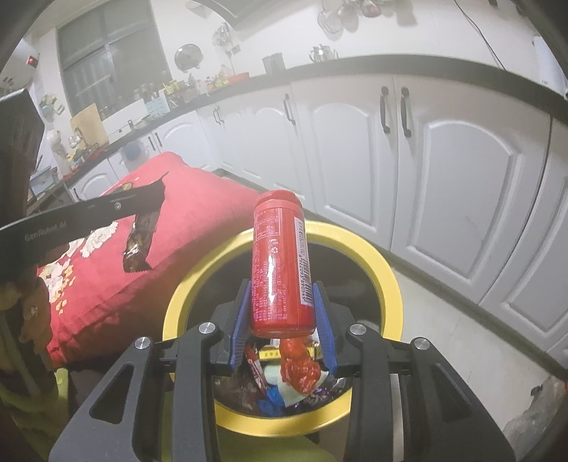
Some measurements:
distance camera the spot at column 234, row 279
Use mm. 323
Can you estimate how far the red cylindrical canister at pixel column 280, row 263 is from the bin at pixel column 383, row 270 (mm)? 151
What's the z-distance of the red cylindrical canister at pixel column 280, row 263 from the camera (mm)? 113
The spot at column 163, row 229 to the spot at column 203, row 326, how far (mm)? 256
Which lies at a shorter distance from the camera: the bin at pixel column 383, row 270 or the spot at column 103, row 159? bin at pixel column 383, row 270
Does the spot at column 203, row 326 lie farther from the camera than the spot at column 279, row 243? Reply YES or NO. NO
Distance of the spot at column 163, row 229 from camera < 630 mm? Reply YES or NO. YES
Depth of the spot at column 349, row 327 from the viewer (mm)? 78
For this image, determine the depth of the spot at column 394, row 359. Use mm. 62
